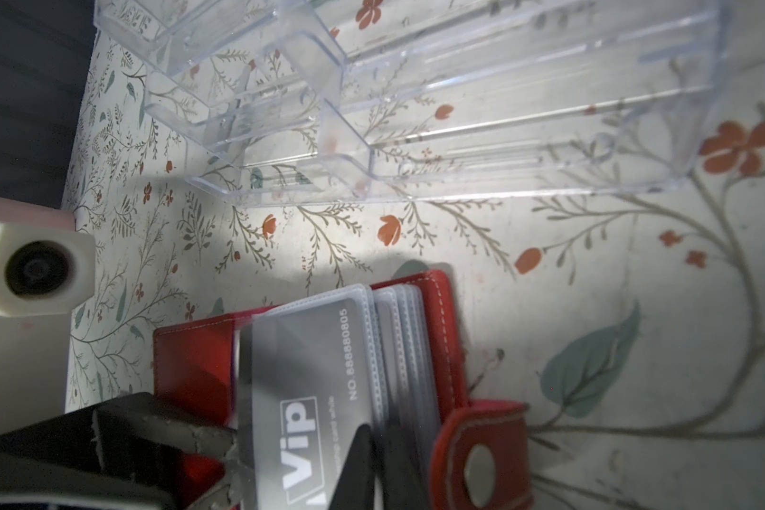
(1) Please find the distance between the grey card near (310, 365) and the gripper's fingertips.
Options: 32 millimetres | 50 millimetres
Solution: 32 millimetres
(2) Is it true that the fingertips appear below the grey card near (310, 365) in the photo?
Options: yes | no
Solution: yes
